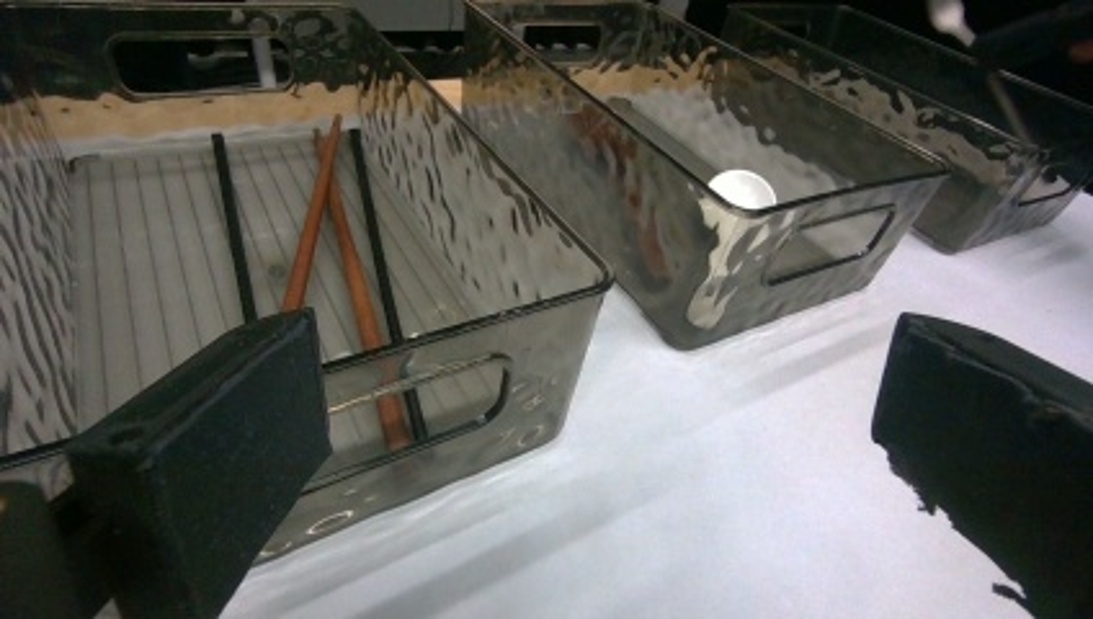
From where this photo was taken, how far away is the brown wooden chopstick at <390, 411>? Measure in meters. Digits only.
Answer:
0.198
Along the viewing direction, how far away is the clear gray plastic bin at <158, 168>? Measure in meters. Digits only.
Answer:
0.295
